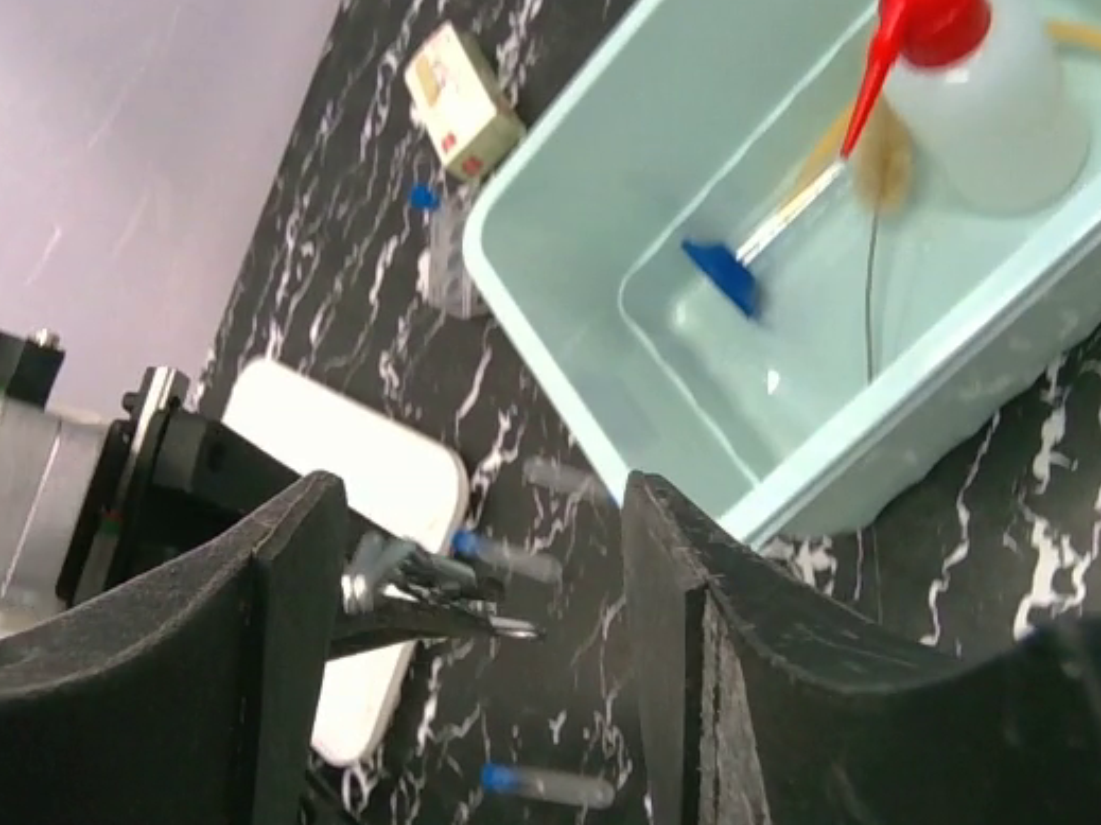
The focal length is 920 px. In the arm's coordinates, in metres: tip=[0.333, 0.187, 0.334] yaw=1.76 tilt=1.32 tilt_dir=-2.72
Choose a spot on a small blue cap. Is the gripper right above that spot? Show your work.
Small blue cap: pixel (720, 270)
Spot straight below the gripper: (1009, 625)
Gap right in the image ≈ -0.091 m
Gap up in the image ≈ 0.175 m
Image right, in the arm's axes = (cos(yaw), sin(yaw)) = (cos(1.76), sin(1.76)) = (-0.188, 0.982)
Image up, in the arm's axes = (-sin(yaw), cos(yaw)) = (-0.982, -0.188)
Move = gap right · image right + gap up · image up = -0.091 · (-0.188, 0.982) + 0.175 · (-0.982, -0.188) = (-0.155, -0.122) m
Goal = tip + move = (0.333, 0.187) + (-0.155, -0.122) = (0.178, 0.065) m
Length of the move = √((-0.155)² + (-0.122)²) = 0.197 m
Lined up (within 0.02 m)? 0.197 ≥ 0.02, so no
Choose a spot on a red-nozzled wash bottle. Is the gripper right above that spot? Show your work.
Red-nozzled wash bottle: pixel (1006, 109)
Spot straight below the gripper: (1009, 625)
Gap right in the image ≈ 0.054 m
Gap up in the image ≈ 0.178 m
Image right, in the arm's axes = (cos(yaw), sin(yaw)) = (cos(1.76), sin(1.76)) = (-0.188, 0.982)
Image up, in the arm's axes = (-sin(yaw), cos(yaw)) = (-0.982, -0.188)
Move = gap right · image right + gap up · image up = 0.054 · (-0.188, 0.982) + 0.178 · (-0.982, -0.188) = (-0.185, 0.020) m
Goal = tip + move = (0.333, 0.187) + (-0.185, 0.020) = (0.148, 0.207) m
Length of the move = √((-0.185)² + 0.020²) = 0.186 m
Lined up (within 0.02 m)? 0.186 ≥ 0.02, so no
